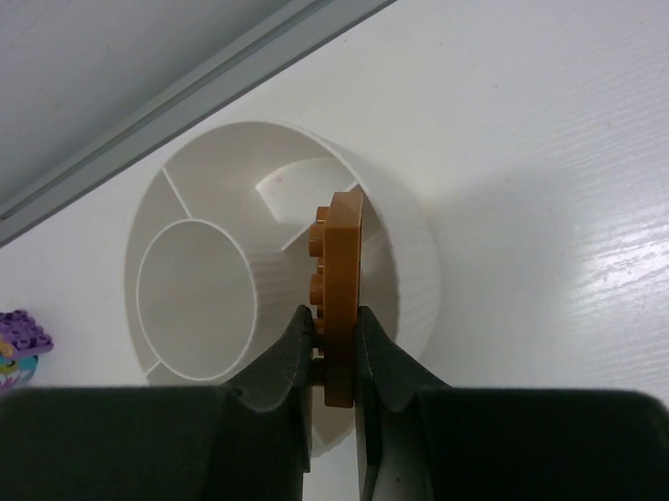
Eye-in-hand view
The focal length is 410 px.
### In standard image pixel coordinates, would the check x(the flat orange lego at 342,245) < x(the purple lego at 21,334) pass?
No.

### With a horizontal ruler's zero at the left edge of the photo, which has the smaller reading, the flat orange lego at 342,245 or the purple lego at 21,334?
The purple lego.

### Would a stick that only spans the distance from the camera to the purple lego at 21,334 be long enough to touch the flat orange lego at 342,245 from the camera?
Yes.

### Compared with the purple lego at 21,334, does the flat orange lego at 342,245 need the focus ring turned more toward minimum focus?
Yes.

